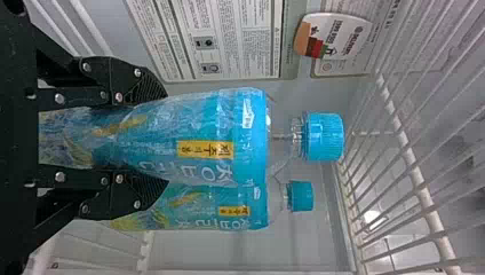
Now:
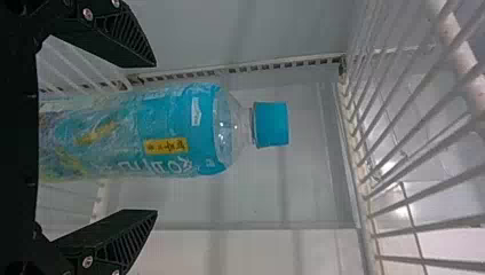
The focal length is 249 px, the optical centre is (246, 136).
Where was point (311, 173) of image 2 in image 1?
[315, 225]
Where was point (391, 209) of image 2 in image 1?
[378, 257]
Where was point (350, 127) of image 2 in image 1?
[346, 190]
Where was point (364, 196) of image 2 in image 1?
[357, 246]
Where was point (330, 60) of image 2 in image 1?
hidden
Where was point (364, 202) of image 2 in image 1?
[358, 250]
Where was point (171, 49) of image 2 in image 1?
hidden
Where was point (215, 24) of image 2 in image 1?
hidden
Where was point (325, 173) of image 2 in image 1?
[326, 225]
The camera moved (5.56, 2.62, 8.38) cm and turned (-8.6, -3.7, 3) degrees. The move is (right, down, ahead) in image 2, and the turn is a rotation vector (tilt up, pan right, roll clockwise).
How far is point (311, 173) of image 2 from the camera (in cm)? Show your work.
In image 1: (315, 225)
Lens distortion: small
With the camera's turn undone = (315, 225) rotated by (8.6, 3.7, -3) degrees = (333, 182)
Disparity in x = 333 − 311 = 22 px
Pixels from centre = 333 − 246 = 87 px
Depth = (focal length × move right − pixels from centre × move ahead) / disparity = (249 × 5.56 − 87 × 8.38) / 22 = (1384.44 − 729.06) / 22 = 655.38 / 22 = 29.8 cm
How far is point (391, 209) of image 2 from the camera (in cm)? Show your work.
In image 1: (378, 257)
Lens distortion: small
With the camera's turn undone = (378, 257) rotated by (8.6, 3.7, -3) degrees = (396, 210)
Disparity in x = 396 − 391 = 5 px, too small to triangulate
Depth ≈ 17.9 cm
